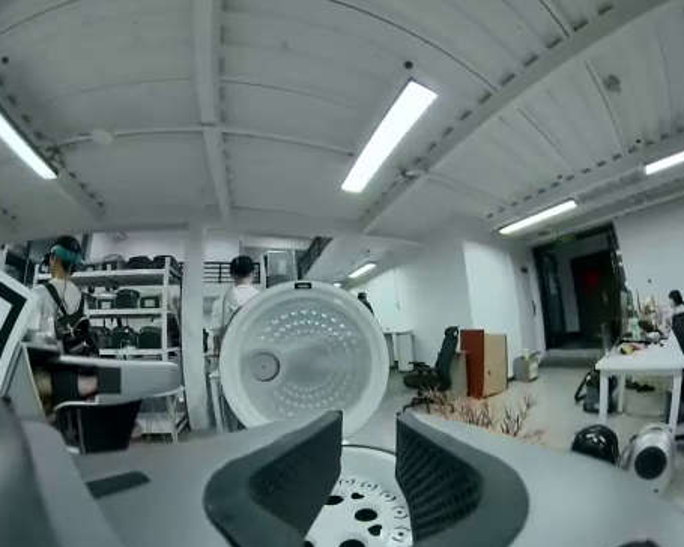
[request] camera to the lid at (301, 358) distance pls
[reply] About 0.35 m
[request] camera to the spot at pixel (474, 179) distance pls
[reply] About 2.50 m
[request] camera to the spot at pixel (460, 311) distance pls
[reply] About 3.04 m
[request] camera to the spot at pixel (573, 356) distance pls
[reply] About 2.79 m
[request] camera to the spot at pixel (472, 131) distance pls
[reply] About 1.61 m
